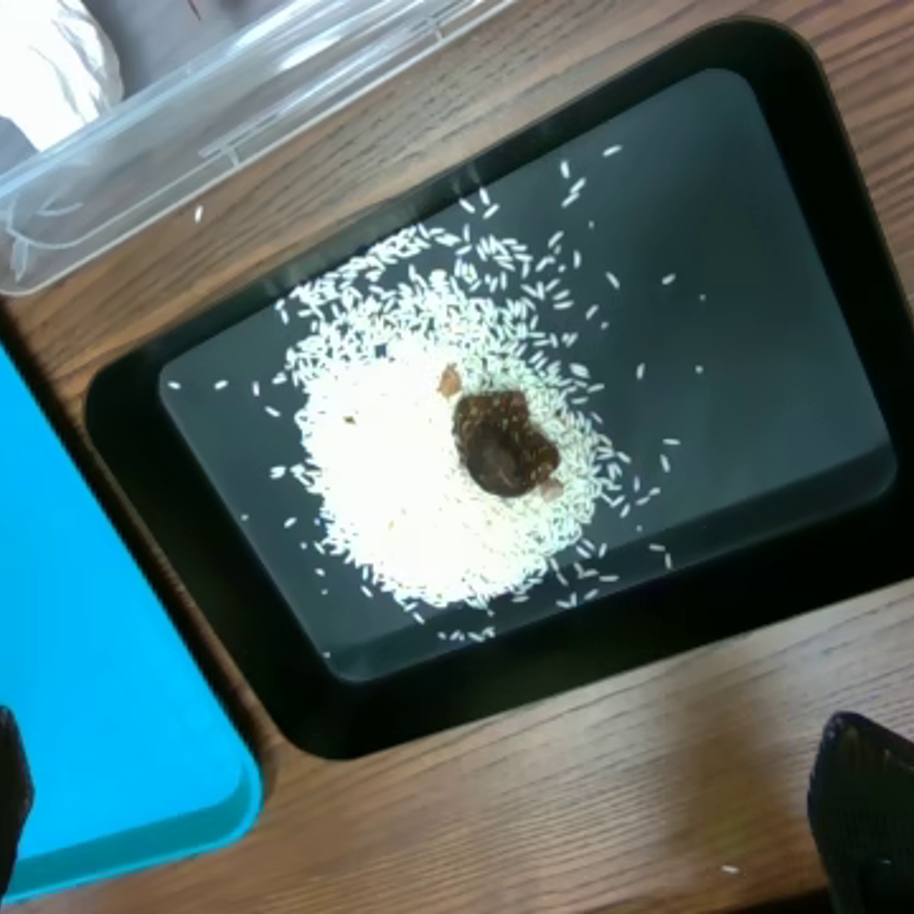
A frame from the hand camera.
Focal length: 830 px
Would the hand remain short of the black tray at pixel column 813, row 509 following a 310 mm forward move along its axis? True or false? false
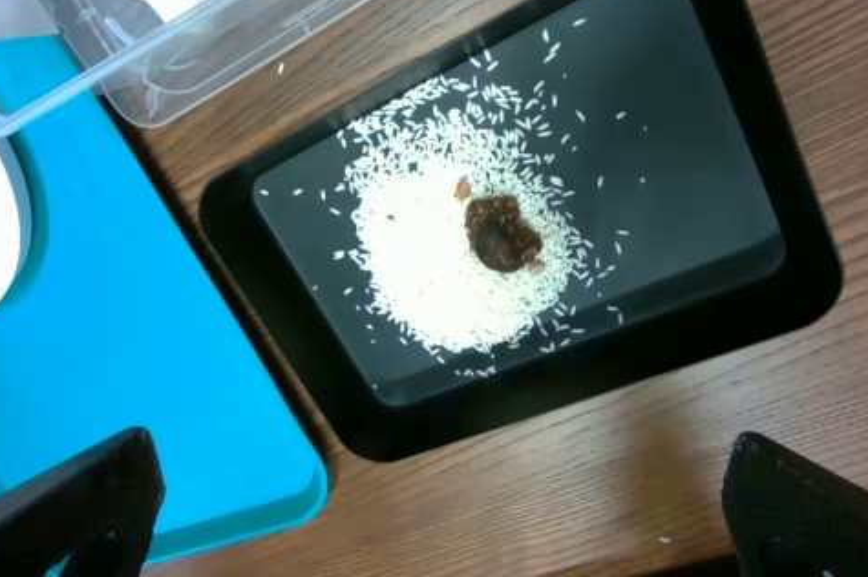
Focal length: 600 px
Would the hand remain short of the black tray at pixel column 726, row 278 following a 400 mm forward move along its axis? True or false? false
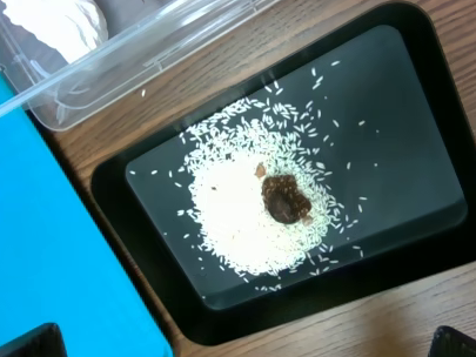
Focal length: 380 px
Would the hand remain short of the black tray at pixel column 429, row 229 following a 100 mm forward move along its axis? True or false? true
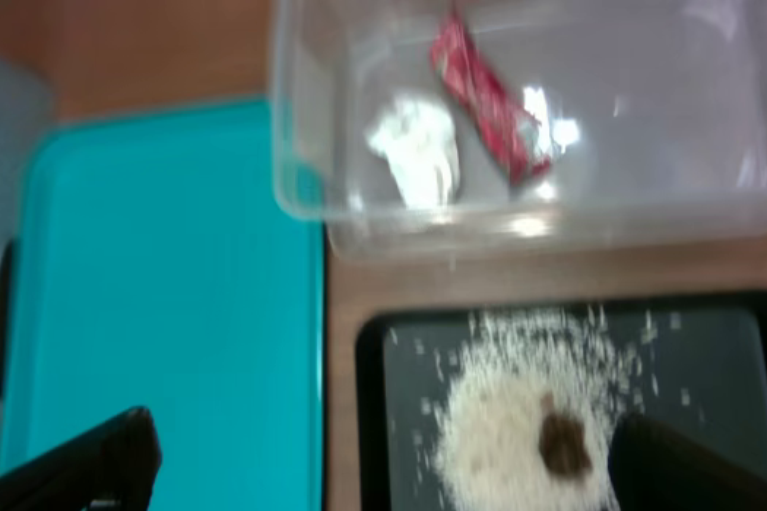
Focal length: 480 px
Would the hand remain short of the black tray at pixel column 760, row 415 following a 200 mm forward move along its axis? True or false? false
